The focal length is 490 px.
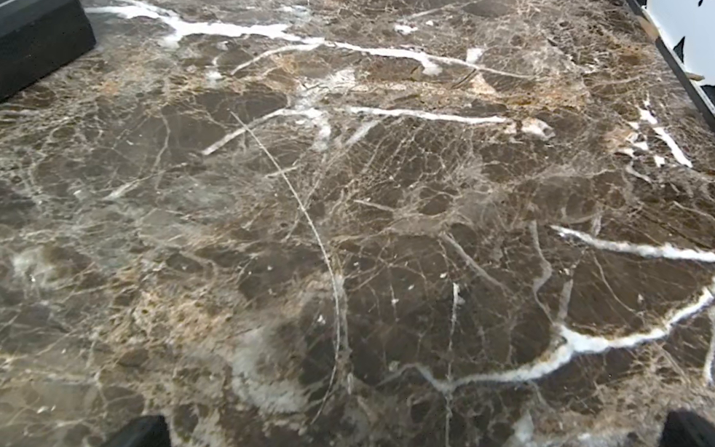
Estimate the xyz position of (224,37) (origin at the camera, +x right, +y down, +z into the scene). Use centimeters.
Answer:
(-6.9, -9.2, 25.8)

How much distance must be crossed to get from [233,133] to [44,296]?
90 mm

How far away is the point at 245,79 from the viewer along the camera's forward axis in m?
0.244

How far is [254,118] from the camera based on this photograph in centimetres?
23.3

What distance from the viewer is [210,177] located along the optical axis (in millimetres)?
215

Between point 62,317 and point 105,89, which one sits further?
point 105,89

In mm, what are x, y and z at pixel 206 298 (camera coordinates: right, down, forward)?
(-53, 24, 189)

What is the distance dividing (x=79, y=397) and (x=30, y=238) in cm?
6.2

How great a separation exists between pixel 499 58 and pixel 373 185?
0.377 ft

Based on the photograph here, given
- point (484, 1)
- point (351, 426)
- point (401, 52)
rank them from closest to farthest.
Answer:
point (351, 426) → point (401, 52) → point (484, 1)

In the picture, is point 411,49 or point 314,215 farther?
point 411,49

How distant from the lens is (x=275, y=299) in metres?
0.190

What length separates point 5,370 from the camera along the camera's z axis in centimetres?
17.4

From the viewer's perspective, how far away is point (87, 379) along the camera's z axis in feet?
0.570

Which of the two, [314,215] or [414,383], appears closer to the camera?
[414,383]

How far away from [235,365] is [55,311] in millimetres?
64

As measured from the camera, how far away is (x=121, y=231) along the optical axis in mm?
200

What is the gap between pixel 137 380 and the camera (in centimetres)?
17.5

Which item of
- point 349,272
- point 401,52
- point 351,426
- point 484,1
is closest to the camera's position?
point 351,426

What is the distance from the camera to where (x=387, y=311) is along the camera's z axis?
0.627 ft

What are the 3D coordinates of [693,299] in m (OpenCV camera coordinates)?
(0.143, 0.030, 0.201)

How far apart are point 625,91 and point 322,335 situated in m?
0.213

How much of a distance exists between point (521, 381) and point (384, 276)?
62 millimetres
